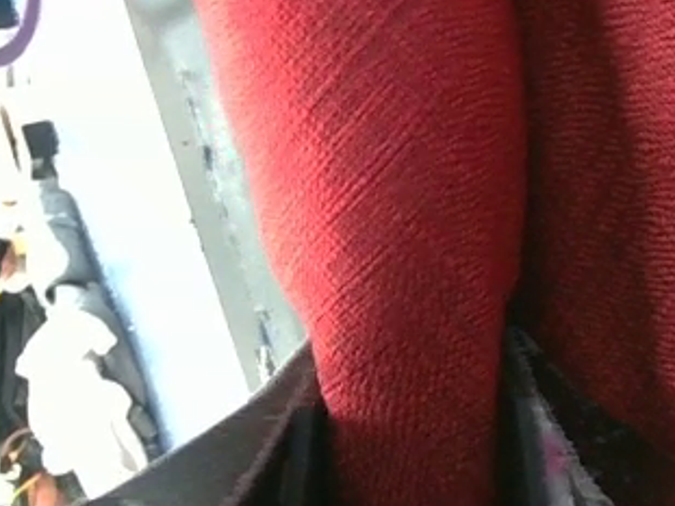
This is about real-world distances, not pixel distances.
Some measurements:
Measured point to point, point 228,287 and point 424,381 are 222 millimeters apart.
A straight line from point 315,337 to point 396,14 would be 41 millimeters long.
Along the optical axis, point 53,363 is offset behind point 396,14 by 626 millimeters.
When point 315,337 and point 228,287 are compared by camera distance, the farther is point 228,287.
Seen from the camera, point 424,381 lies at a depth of 103 millimeters.
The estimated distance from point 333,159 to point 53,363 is 672 millimeters.
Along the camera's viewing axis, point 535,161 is 125 millimeters out.
